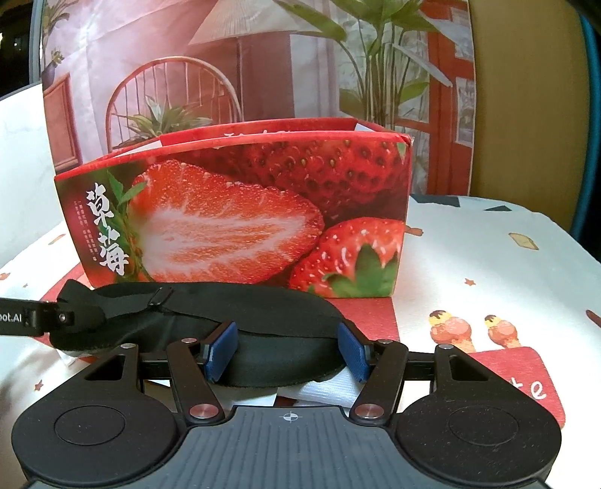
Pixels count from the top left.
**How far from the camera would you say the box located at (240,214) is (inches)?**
7.9

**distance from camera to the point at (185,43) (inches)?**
18.7

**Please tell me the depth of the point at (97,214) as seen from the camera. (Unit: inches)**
8.3

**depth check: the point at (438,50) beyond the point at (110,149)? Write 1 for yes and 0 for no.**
0

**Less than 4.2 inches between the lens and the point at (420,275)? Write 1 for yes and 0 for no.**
0

